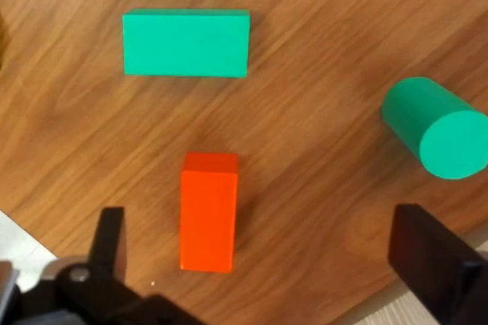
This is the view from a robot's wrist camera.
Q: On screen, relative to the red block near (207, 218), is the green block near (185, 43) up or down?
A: up
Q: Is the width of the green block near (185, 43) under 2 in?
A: yes
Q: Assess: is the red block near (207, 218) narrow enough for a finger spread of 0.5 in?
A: no
